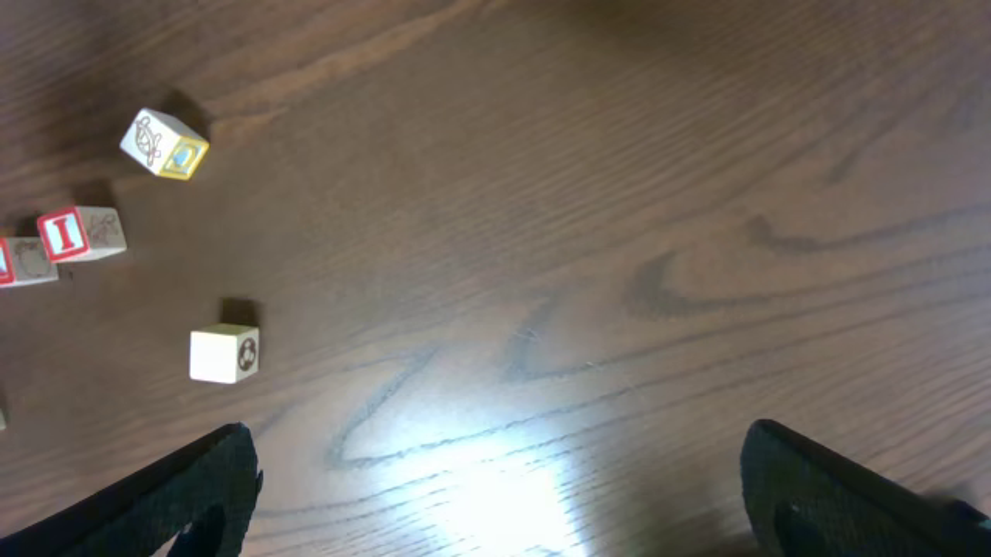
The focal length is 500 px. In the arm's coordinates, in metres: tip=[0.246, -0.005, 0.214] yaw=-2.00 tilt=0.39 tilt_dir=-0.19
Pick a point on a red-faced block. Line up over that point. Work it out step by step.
Red-faced block: at (81, 231)
Going straight down, the gripper lands at: (526, 313)
Error right in the picture ≈ -0.278 m
Error up in the picture ≈ 0.050 m
Picture right, in the arm's axes = (cos(yaw), sin(yaw)) = (cos(-2.00), sin(-2.00)) = (-0.416, -0.909)
Picture up, in the arm's axes = (-sin(yaw), cos(yaw)) = (0.909, -0.416)
Move = error right * picture right + error up * picture up = -0.278 * (-0.416, -0.909) + 0.050 * (0.909, -0.416) = (0.161, 0.232) m
Goal = tip + move = (0.246, -0.005) + (0.161, 0.232) = (0.407, 0.227) m
Distance to move = sqrt(0.161^2 + 0.232^2) = 0.282 m
Lined up to begin with (within 0.02 m)? 0.282 >= 0.02, so no
